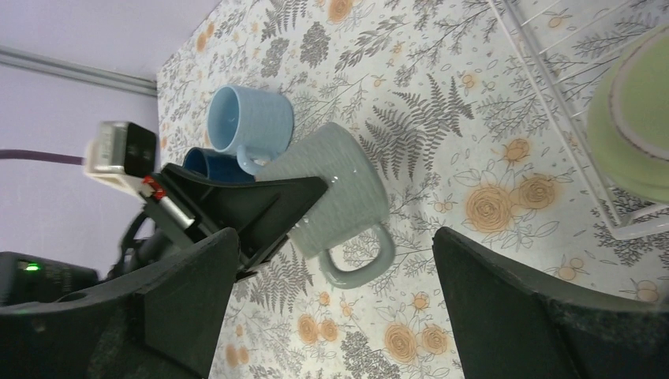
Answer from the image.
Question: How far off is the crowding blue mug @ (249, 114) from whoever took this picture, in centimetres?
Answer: 43.9 cm

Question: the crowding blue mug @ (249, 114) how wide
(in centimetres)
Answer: 12.1 cm

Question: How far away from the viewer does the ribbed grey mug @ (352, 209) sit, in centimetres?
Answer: 26.3 cm

